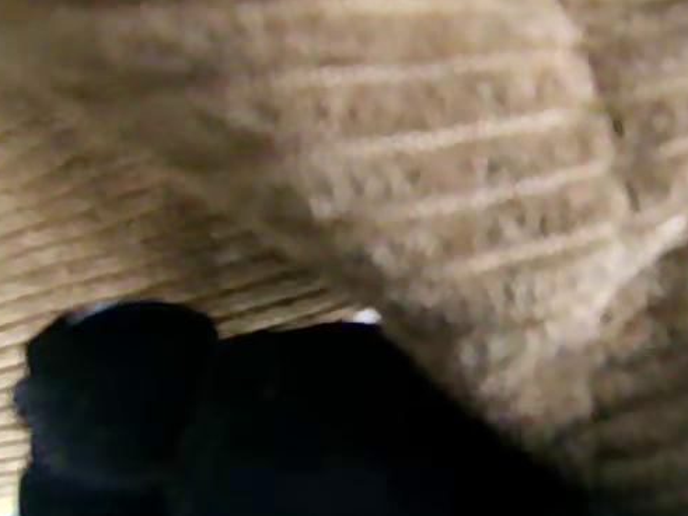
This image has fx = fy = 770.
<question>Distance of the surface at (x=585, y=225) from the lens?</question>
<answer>about 6.5 centimetres</answer>
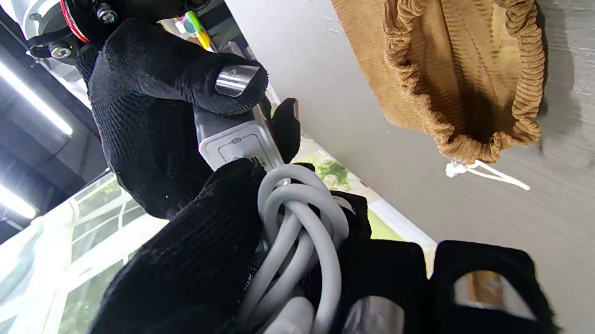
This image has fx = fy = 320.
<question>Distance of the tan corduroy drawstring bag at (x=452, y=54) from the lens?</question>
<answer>about 24.5 centimetres</answer>
